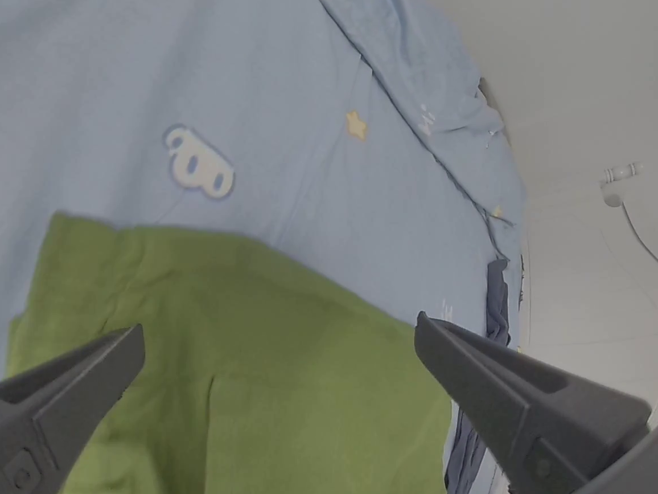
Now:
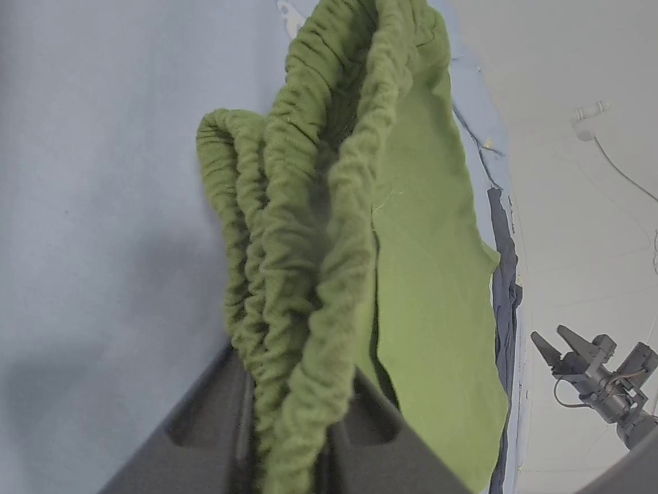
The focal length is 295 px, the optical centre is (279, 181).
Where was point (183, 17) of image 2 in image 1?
[34, 200]
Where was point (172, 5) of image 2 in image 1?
[25, 189]
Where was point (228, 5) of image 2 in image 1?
[91, 168]
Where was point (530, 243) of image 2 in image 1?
[537, 312]
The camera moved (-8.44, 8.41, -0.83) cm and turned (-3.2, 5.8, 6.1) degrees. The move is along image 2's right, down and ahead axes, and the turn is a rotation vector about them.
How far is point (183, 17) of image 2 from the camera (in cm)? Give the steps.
Match in image 1: (34, 200)
Lens distortion: too large to triangulate
Depth ≈ 11.0 cm
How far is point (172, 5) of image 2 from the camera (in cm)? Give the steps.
Match in image 1: (25, 189)
Lens distortion: too large to triangulate
Depth ≈ 10.8 cm
